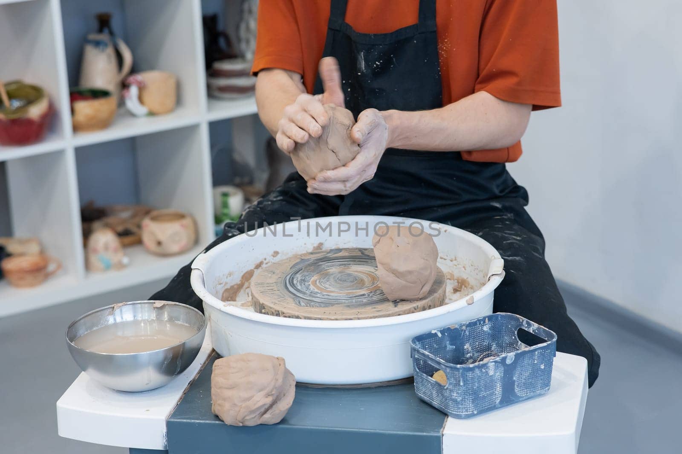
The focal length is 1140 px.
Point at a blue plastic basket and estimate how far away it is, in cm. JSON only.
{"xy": [482, 365], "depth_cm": 145.1}
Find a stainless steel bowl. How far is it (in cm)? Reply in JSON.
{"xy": [137, 362], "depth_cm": 149.2}
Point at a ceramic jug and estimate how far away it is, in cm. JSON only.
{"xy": [104, 60], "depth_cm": 270.2}
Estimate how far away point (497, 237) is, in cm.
177.4
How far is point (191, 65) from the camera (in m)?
2.73
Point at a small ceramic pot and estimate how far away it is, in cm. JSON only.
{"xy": [169, 232], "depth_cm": 273.0}
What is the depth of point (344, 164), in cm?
162.2
